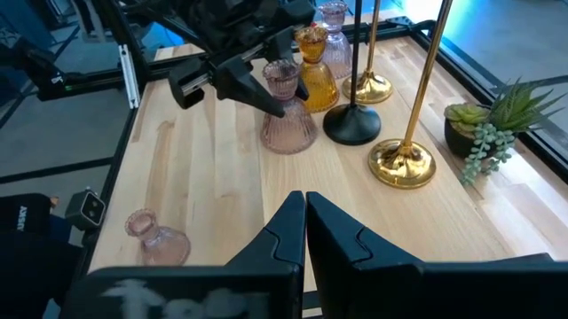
Question: Compared with point [205, 255], is point [52, 274] closer to the camera?
Answer: nope

Question: Compared with point [36, 79], is point [311, 149] closer to the camera?
Answer: yep

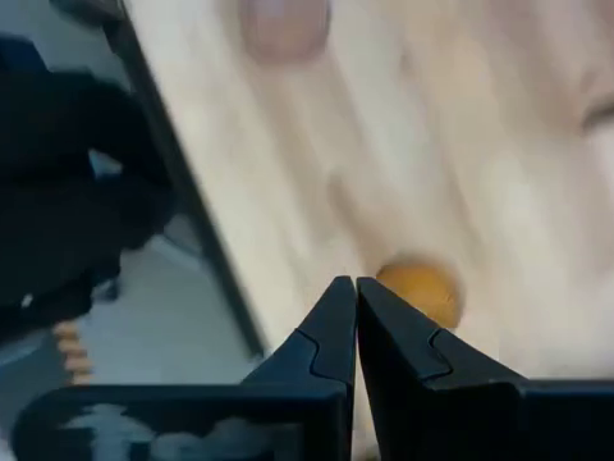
Question: Compared with point [534, 94], is point [361, 316] closer to the camera?
Answer: yep

Question: Compared with point [351, 331], is point [609, 286] closer to the camera?
Answer: nope

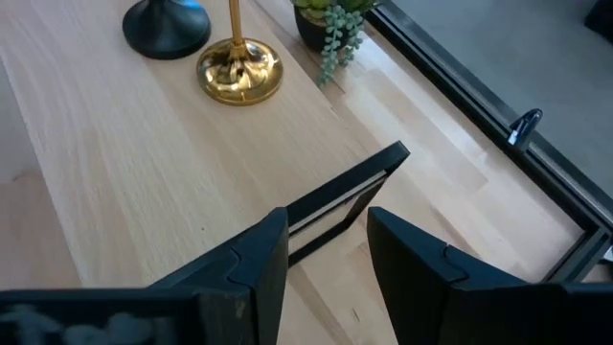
Question: Compared with point [240, 208], is point [328, 46] closer to the camera?
Answer: nope

Question: Compared with point [242, 271], is point [388, 172] closer to the camera?
Answer: nope

